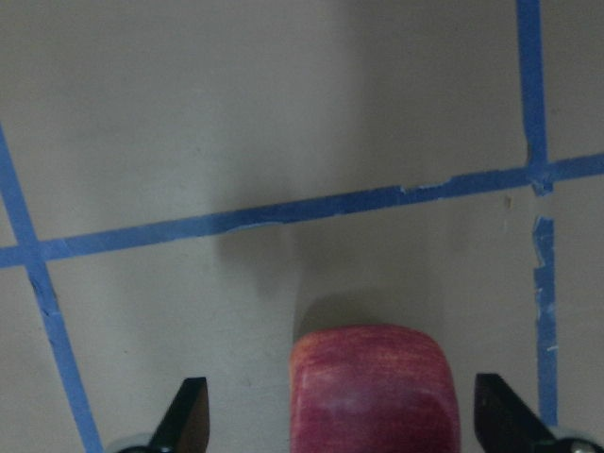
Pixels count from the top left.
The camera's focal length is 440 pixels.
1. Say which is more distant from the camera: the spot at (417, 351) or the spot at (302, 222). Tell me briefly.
It would be the spot at (302, 222).
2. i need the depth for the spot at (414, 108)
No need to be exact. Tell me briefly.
Around 193mm.
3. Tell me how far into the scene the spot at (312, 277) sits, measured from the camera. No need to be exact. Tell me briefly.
The spot at (312, 277) sits about 212mm away.
